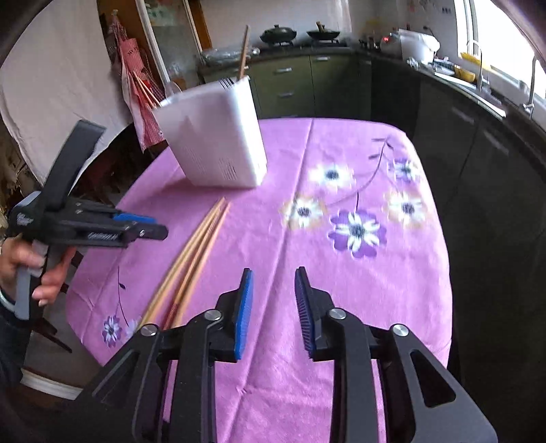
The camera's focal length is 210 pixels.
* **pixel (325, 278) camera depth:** 0.21 m
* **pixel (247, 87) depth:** 0.22 m
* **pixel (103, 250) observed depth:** 0.30 m
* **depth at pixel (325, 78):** 1.36 m
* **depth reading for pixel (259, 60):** 1.27 m
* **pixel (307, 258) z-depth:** 0.23 m
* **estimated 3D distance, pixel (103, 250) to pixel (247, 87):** 0.37 m
